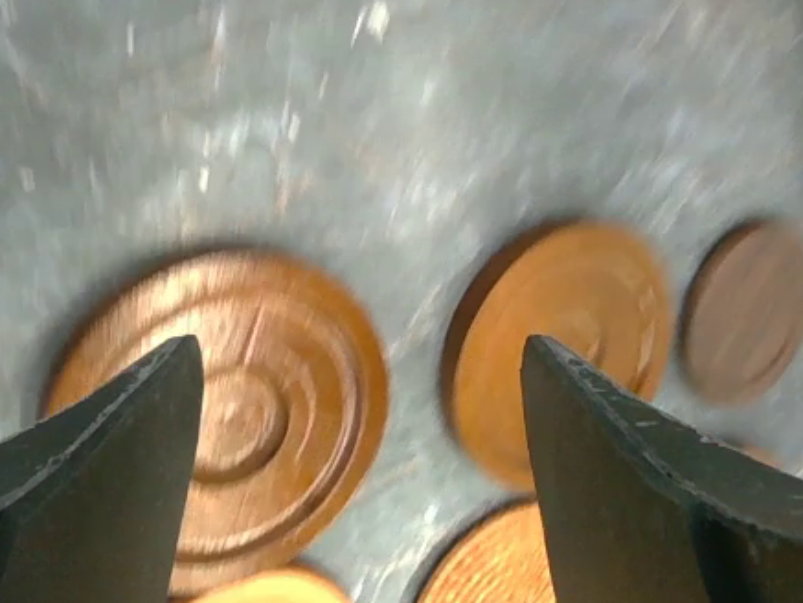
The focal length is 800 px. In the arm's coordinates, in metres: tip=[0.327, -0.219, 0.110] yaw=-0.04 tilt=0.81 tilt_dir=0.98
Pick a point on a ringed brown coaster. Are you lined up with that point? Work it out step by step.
Ringed brown coaster: at (274, 318)
Spot straight below the gripper: (208, 262)
Offset right in the picture ~ 0.021 m
Offset up in the picture ~ -0.020 m
Picture right, in the arm's axes = (cos(yaw), sin(yaw)) = (cos(-0.04), sin(-0.04)) = (0.999, -0.040)
Picture up, in the arm's axes = (-sin(yaw), cos(yaw)) = (0.040, 0.999)
Move = offset right * picture right + offset up * picture up = 0.021 * (0.999, -0.040) + (-0.020) * (0.040, 0.999) = (0.020, -0.021) m
Goal = tip + move = (0.327, -0.219) + (0.020, -0.021) = (0.347, -0.240) m
Length of the move = sqrt(0.020**2 + (-0.021)**2) = 0.029 m
Lined up (within 0.02 m)? 0.029 >= 0.02, so no
